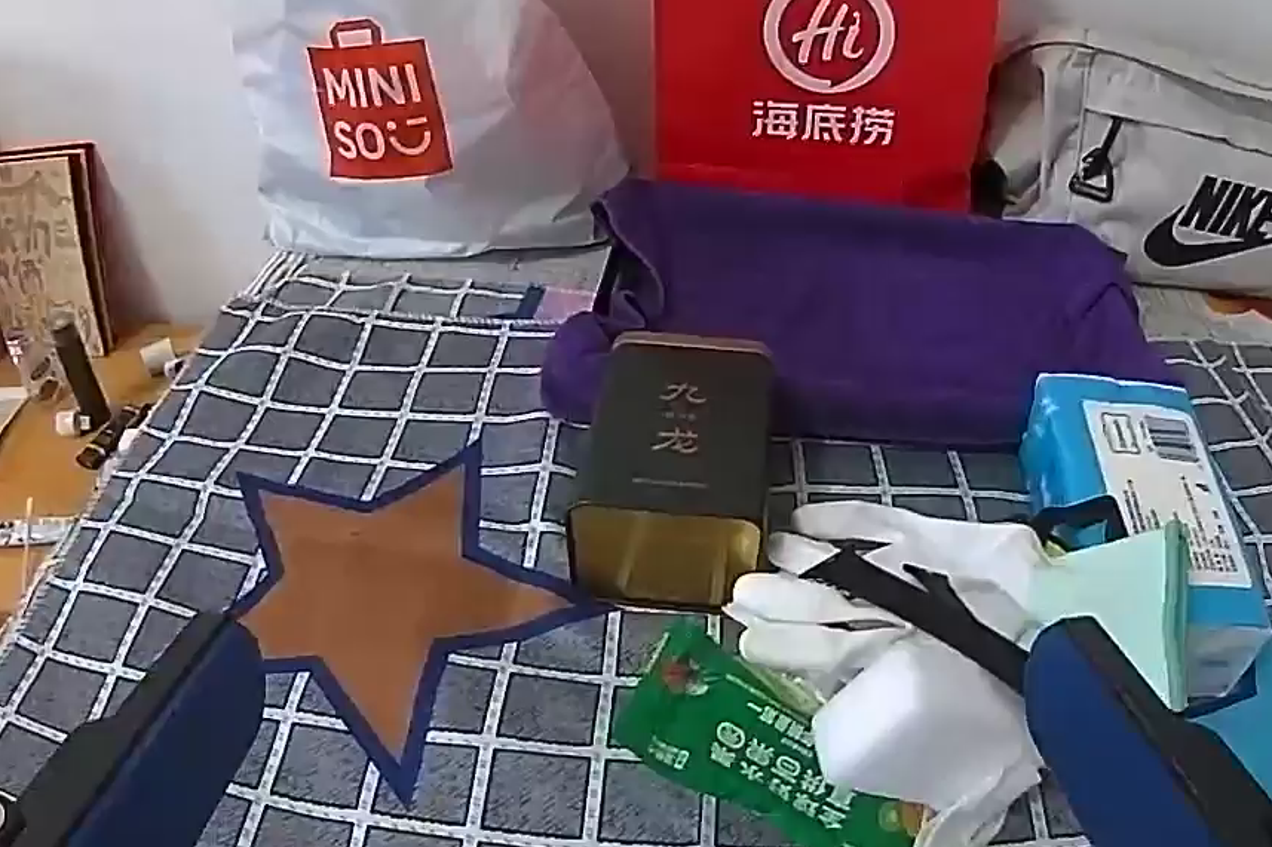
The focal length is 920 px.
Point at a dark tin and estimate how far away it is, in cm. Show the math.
Pixel: (677, 475)
Edges: (579, 463), (769, 481)
Apparent size = √((769 - 579)² + (481 - 463)²) = 191 px
Actual size ≈ 7.8 cm
Distance = focal length × actual size / apparent size = 920 × 7.8 / 191 = 37.6 cm
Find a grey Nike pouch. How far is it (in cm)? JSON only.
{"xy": [1180, 178], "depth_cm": 56.3}
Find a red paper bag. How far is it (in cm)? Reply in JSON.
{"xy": [825, 17], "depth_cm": 54.8}
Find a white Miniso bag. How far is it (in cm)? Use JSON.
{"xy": [397, 28], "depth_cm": 48.2}
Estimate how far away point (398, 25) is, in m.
0.482
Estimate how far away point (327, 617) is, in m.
0.374
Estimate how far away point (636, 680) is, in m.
0.359
